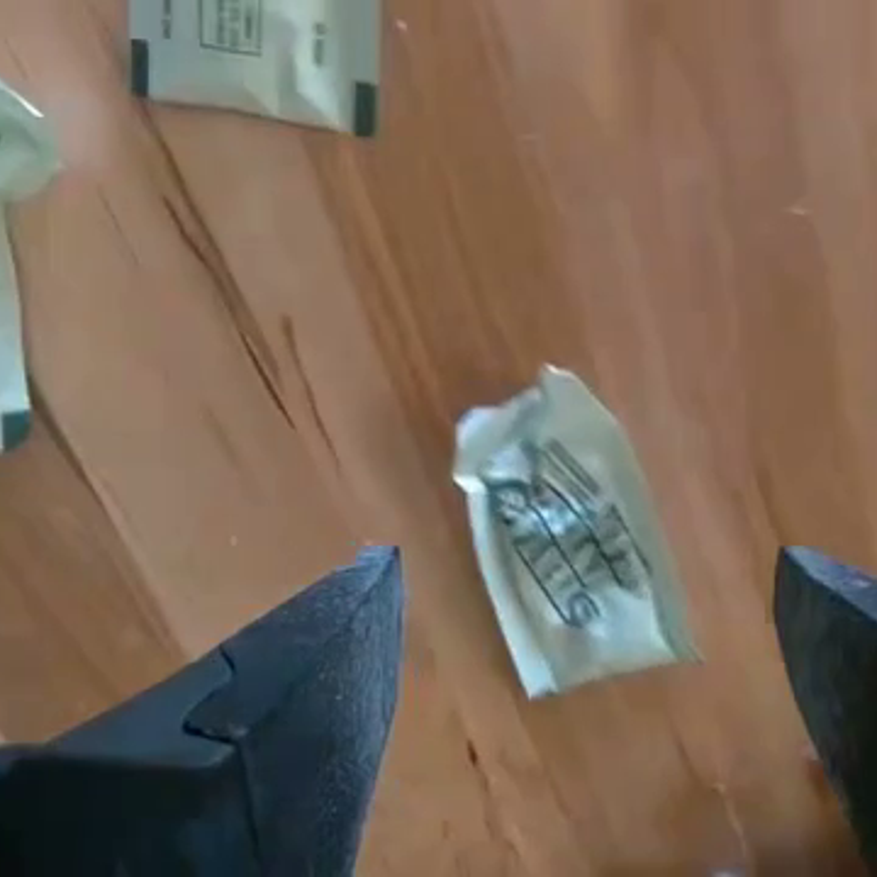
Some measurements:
What is the distance that the fingertips are from the white packet seen at [546, 471]? (in cm) Roughly is fine.
-> 3 cm.
Which direction along the image's vertical axis must the gripper shift to point at the cream packet seen at [276, 59]?
Options: down | up
-> up
Relative to the gripper, is the cream packet seen at [276, 59] on the left?
Options: Yes | No
-> Yes
